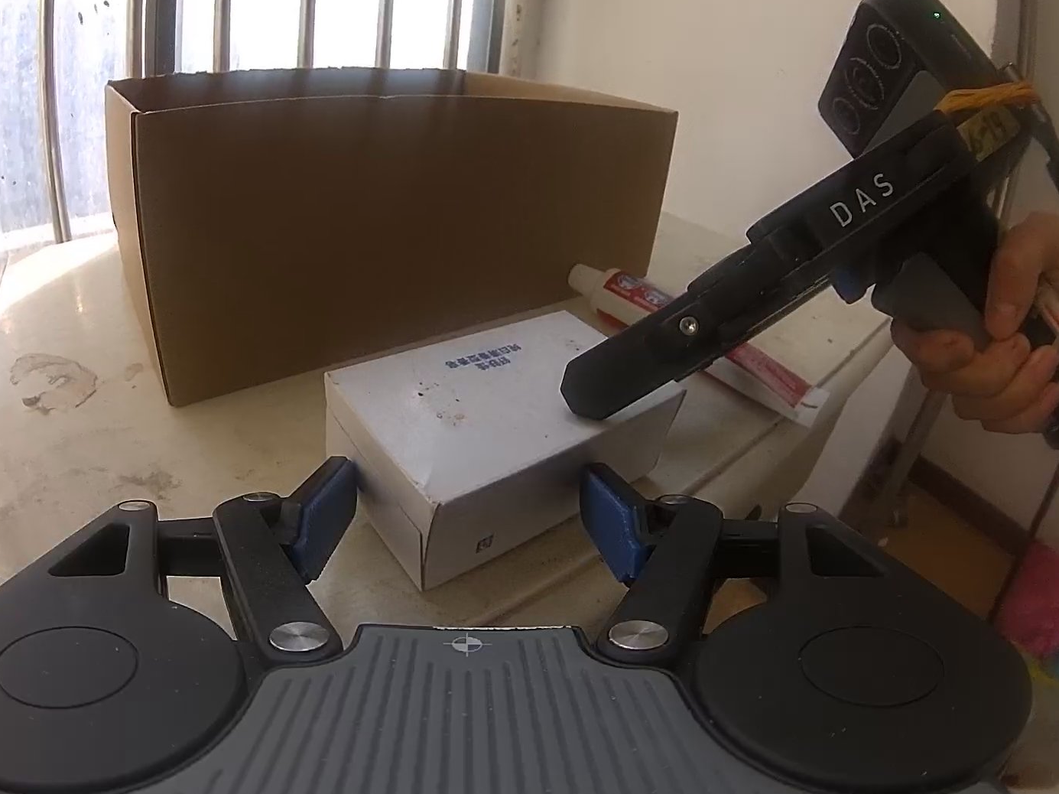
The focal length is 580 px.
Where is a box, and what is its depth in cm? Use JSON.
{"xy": [461, 434], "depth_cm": 12.8}
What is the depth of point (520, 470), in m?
0.120
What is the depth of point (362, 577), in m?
0.129
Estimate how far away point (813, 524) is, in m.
0.081
